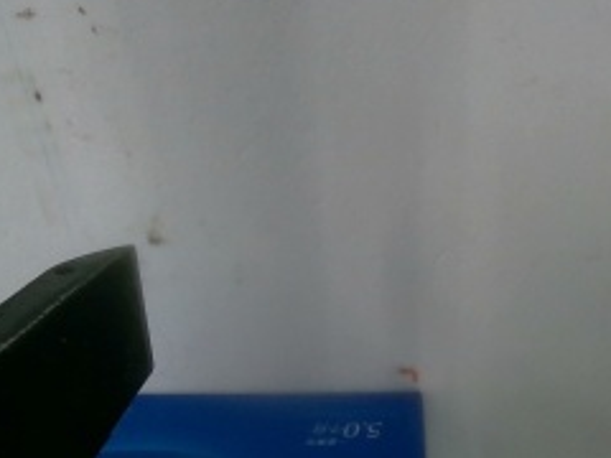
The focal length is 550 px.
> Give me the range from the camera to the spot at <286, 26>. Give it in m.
Roughly 0.219 meters from the viewpoint.
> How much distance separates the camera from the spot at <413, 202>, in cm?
The depth is 23.5 centimeters.
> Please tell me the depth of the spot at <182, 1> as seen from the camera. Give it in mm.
Looks like 223 millimeters.
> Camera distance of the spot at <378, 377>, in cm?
Its depth is about 27.0 centimeters.
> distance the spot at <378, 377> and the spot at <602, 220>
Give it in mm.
128 millimeters
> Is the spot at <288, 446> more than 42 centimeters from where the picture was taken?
no
